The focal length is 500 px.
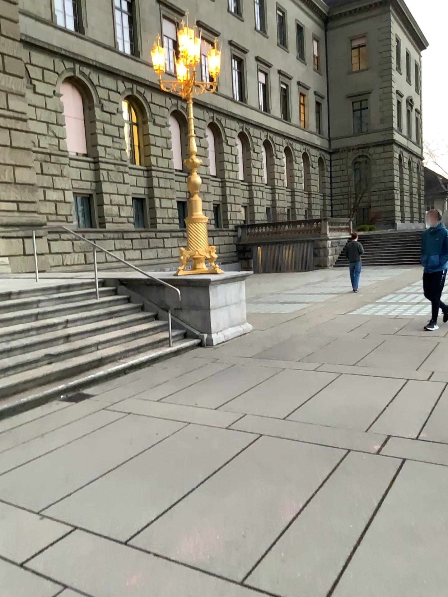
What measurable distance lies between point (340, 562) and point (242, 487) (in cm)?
93

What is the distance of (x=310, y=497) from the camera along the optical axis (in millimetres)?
3078

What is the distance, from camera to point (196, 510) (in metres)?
3.00

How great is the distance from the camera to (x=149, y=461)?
3736 millimetres

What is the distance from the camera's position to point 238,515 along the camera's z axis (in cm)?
292

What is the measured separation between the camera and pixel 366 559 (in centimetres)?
245

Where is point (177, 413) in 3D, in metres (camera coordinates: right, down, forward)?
(-0.44, 1.17, 4.80)

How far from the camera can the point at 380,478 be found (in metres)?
3.26

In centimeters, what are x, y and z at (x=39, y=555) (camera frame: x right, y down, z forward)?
(-98, 141, 266)

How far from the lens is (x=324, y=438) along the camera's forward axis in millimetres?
3982

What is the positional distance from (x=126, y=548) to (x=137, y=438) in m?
1.57

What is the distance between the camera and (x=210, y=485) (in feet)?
10.9

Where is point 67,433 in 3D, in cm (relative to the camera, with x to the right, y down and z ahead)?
(-138, 126, 440)

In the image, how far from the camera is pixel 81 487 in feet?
11.1
